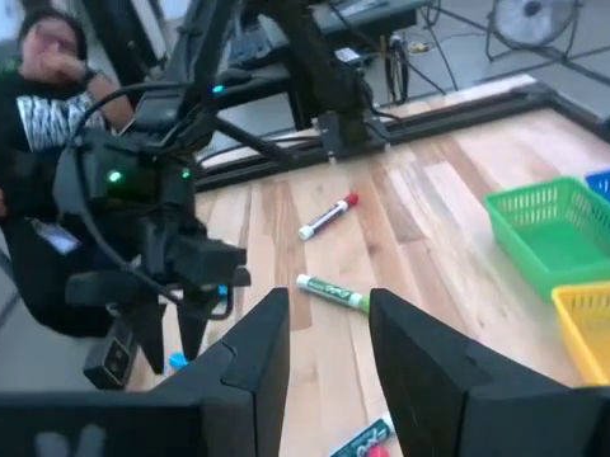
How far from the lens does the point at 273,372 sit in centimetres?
7.4

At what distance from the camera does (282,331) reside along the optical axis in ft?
0.27

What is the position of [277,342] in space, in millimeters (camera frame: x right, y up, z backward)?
(-5, -21, -77)

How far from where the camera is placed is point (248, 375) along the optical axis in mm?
62

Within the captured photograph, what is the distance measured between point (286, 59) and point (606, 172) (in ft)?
2.92

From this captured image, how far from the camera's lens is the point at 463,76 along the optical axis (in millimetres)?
3168

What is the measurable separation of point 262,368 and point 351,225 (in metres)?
0.58

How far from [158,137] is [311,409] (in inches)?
12.11

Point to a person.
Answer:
(36,114)

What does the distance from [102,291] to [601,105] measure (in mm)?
2965

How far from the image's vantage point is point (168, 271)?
0.40 meters

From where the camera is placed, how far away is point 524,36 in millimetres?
3231

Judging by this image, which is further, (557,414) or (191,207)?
(191,207)

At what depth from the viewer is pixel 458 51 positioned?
3.58 metres

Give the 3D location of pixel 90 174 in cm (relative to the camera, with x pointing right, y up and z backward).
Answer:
(-18.5, 4.6, -34.7)

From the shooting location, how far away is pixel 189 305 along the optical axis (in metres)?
0.42

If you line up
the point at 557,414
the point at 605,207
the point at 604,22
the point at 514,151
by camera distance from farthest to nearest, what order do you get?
the point at 604,22, the point at 514,151, the point at 605,207, the point at 557,414

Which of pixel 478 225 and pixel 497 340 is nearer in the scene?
pixel 497 340
